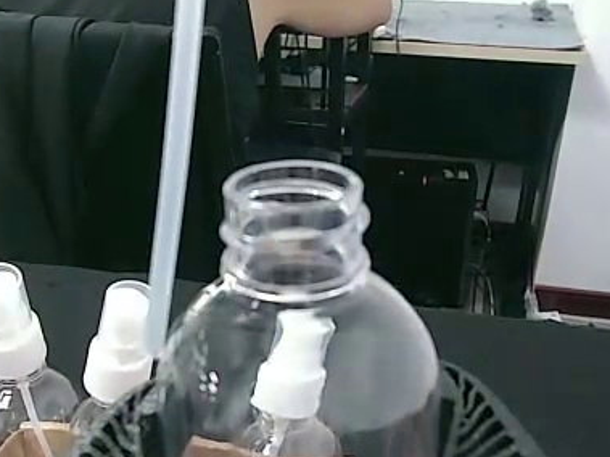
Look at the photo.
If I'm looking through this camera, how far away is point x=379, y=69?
1.831 m
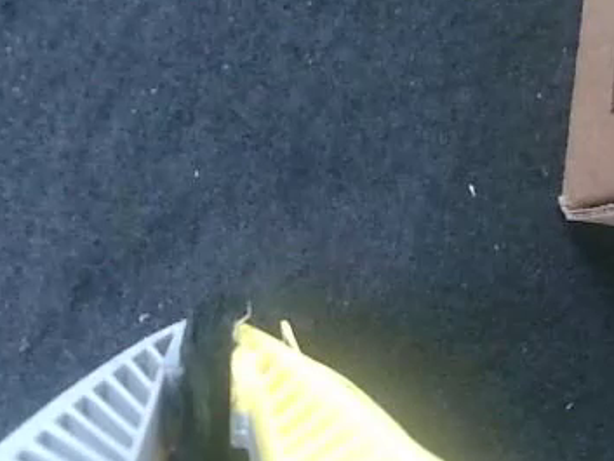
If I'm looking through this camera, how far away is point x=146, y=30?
0.137 m
